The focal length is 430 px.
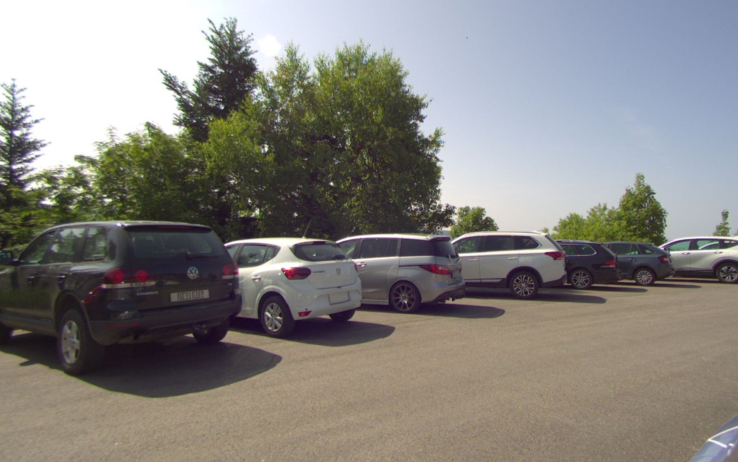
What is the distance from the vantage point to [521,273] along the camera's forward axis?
10.6m

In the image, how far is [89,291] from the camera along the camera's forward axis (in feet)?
15.5

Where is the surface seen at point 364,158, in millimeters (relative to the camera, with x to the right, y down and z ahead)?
(-175, -3023, 18626)

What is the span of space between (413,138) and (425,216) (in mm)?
5844

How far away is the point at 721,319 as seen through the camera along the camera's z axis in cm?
766

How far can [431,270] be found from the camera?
8.40 metres

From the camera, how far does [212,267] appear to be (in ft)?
17.8

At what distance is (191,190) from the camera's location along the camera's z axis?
12401 mm

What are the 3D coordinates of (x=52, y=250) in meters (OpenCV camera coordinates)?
(-4.08, 0.24, 5.62)

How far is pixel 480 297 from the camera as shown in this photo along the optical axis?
1082cm

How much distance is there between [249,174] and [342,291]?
21.7 feet

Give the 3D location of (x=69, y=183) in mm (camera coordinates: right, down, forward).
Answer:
(-8327, -1282, 12067)

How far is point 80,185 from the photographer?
1231 cm

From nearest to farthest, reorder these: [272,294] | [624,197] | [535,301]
[272,294] → [535,301] → [624,197]

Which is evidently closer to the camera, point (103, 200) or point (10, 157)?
point (103, 200)

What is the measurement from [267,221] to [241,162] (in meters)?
1.81

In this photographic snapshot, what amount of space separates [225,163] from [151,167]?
2.13 meters

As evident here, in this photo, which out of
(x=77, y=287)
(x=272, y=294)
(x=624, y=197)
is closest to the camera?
(x=77, y=287)

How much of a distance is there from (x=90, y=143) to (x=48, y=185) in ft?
7.70

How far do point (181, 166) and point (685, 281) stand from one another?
17.3 metres

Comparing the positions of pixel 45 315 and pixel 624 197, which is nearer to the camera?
pixel 45 315

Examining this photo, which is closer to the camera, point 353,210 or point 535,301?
point 535,301

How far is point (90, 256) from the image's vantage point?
5065mm
